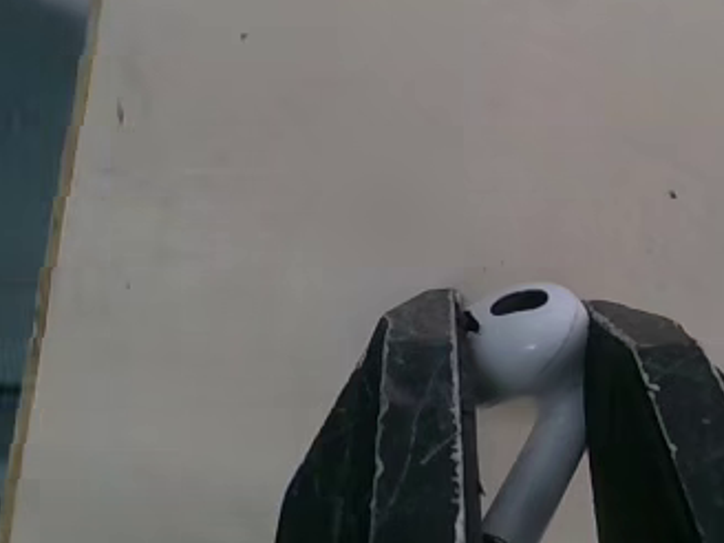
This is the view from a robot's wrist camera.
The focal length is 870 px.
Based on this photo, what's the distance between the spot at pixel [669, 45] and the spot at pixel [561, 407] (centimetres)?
4.5
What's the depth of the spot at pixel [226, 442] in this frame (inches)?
4.1
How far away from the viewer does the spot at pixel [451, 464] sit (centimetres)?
6.7
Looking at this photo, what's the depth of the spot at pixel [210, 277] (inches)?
4.1
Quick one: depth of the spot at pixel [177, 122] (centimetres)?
10.6
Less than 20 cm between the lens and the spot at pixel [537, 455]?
yep
